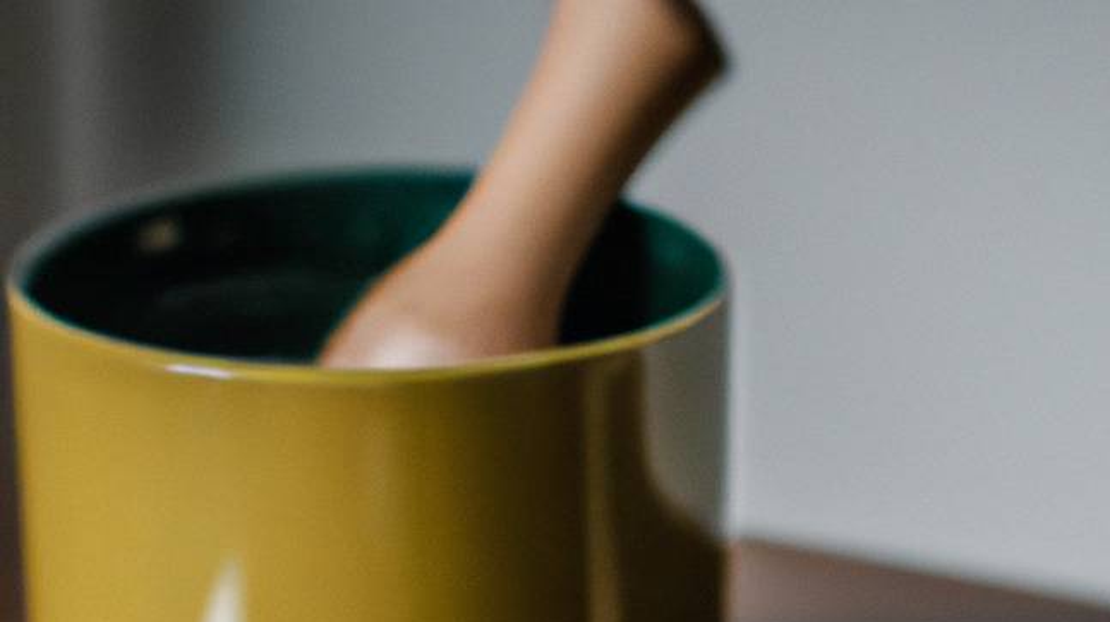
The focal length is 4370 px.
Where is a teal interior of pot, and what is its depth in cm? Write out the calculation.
Pixel: (318, 266)
Endpoints: (18, 266), (714, 261)
Size in pixels = √((714 - 18)² + (266 - 261)²) = 696 px
Real size ≈ 12.6 cm
Distance from the camera = focal length × real size / size in pixels = 4370 × 12.6 / 696 = 79.1 cm
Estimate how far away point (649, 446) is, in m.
0.726
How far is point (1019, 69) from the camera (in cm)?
97.0
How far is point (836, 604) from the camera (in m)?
0.894
